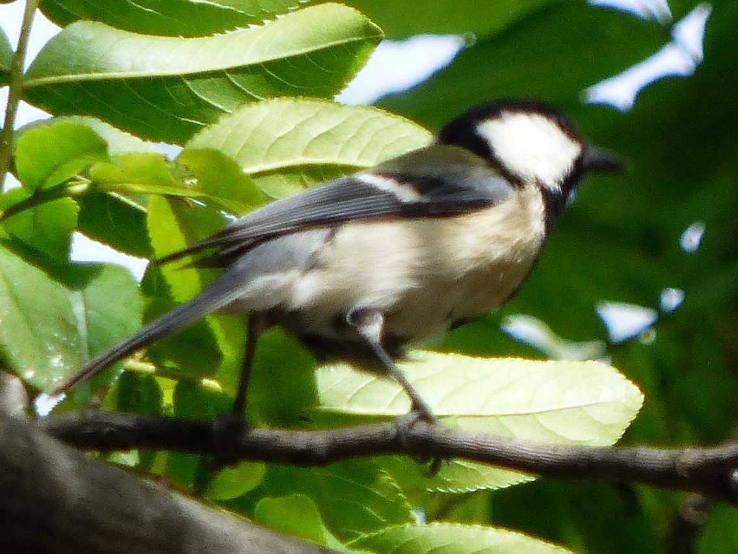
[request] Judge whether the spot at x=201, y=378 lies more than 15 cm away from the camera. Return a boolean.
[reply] True
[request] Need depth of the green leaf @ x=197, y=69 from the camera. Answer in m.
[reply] Maybe 0.323 m.
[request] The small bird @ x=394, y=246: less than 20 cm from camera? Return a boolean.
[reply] False
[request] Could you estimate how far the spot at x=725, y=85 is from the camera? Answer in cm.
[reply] It's 42.8 cm away.
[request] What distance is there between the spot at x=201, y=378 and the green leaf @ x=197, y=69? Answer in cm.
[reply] Straight line: 6.3 cm.
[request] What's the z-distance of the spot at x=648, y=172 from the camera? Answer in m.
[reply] 0.448 m.
